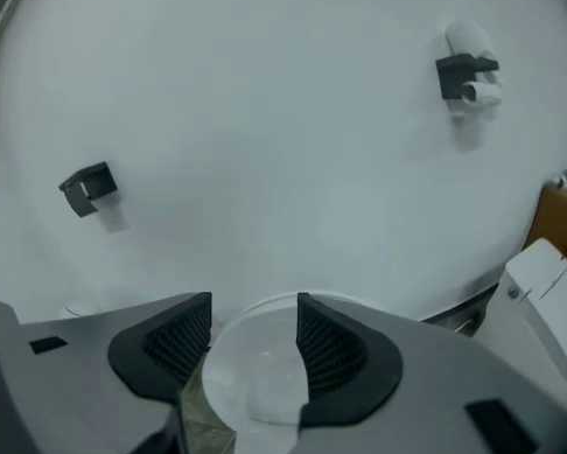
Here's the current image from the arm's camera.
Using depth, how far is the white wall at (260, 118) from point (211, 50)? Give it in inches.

Roughly 8 in

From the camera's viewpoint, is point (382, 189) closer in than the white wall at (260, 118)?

Nope

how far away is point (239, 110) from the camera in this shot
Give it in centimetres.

Roughly 34 cm

